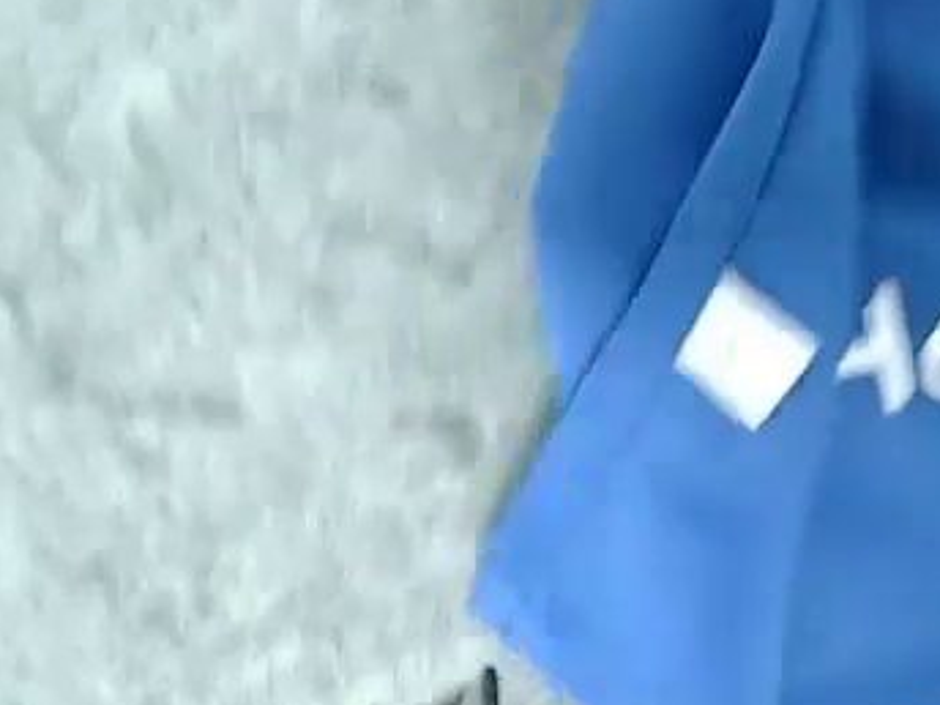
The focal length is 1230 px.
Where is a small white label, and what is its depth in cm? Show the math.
Pixel: (750, 353)
Endpoints: (697, 315), (791, 390)
Size in the image = sqrt((791 - 697)**2 + (390 - 315)**2) = 120 px
Real size ~ 2.2 cm
Depth = focal length * real size / size in the image = 1230 * 2.2 / 120 = 22.6 cm
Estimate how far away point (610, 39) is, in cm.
21.8
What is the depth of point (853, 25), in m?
0.213
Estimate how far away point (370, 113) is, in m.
0.225
